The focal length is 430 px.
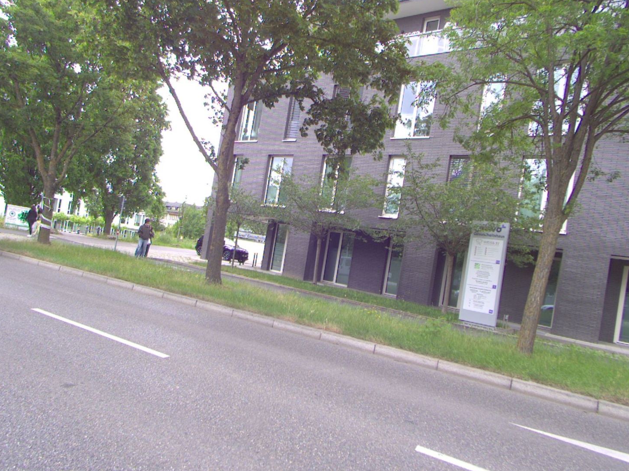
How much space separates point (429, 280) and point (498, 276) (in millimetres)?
5245

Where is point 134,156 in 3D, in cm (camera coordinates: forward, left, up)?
(3266, 1406, 596)

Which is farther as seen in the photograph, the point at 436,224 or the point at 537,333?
the point at 436,224

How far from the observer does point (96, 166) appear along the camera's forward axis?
31.9 metres

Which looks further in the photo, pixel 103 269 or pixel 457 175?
pixel 457 175

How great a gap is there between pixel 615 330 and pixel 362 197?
996 cm

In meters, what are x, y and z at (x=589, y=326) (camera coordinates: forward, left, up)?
(14.81, -9.19, -2.96)

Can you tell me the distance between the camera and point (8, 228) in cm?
2622

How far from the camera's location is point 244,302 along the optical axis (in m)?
9.11

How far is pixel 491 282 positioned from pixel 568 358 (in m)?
5.13

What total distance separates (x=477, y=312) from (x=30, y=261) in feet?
43.0

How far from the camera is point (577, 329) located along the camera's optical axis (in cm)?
1498

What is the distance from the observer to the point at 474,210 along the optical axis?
1322 cm

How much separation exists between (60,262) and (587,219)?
16.9 m

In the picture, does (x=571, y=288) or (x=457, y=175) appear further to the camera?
(x=457, y=175)

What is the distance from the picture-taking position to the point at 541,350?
8.99 m

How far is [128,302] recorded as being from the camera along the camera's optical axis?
8.29 metres

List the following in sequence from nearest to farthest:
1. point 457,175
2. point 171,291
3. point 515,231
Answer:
point 171,291, point 515,231, point 457,175

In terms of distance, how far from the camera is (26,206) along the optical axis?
28.0 meters

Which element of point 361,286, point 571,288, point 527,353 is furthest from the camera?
point 361,286

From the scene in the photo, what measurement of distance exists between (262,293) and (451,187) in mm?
8026

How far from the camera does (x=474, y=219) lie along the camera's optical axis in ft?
44.5

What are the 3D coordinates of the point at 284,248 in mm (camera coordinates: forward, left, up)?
(23888, 1727, -727)
